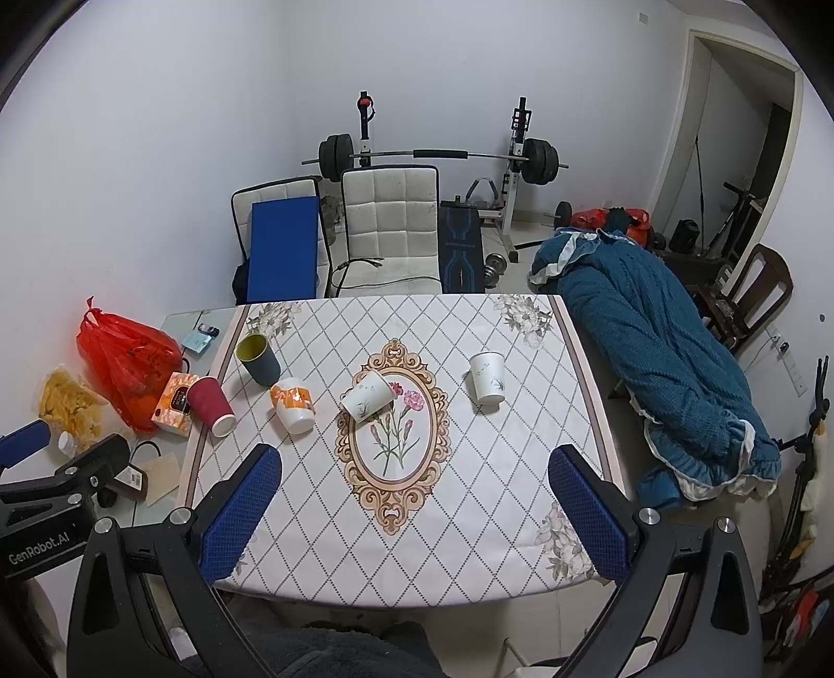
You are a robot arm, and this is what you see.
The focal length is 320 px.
Suppose the dark green tumbler is centered in the frame; which way should the camera turn to center the smaller white paper cup @ column 486, row 377 instead, left or right? Right.
If the dark green tumbler gets towed away from the middle of the image, which side goes first, left or right? Left.
In this photo, which way should my eyes move to go from the smaller white paper cup @ column 486, row 377 to the maroon ripple paper cup @ column 210, row 406, right or left? Left.
Suppose the lens faces north horizontally: is the maroon ripple paper cup @ column 210, row 406 more to the west or east of the image centre? West.
